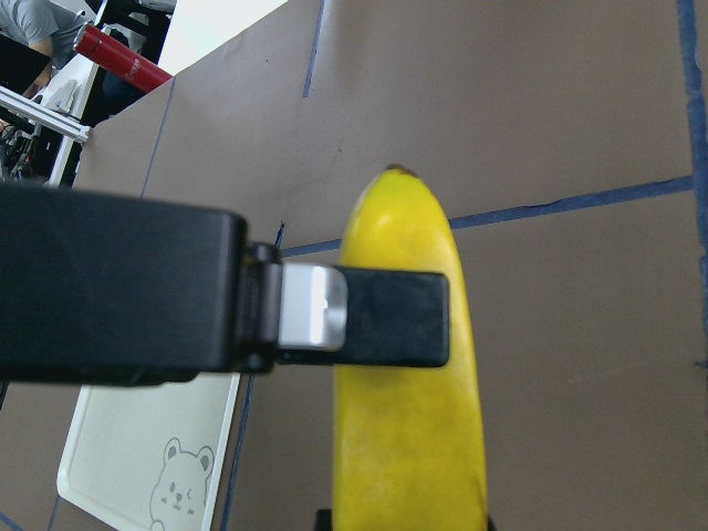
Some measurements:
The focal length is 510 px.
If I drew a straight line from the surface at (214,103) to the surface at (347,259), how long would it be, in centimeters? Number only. 74.4
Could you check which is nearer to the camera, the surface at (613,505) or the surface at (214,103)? surface at (613,505)
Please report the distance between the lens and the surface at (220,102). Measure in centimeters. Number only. 78.5
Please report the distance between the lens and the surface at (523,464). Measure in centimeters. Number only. 32.6
